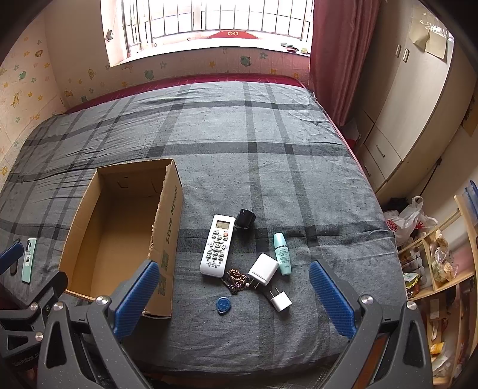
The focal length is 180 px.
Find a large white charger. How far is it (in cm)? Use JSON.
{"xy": [263, 268], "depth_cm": 32.7}
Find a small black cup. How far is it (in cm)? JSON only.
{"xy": [245, 219], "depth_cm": 37.4}
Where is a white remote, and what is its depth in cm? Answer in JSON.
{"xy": [217, 245], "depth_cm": 35.7}
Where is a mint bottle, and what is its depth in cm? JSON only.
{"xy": [281, 253], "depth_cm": 34.3}
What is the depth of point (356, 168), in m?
0.50
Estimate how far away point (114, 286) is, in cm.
30.7
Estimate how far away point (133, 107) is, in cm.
70.2
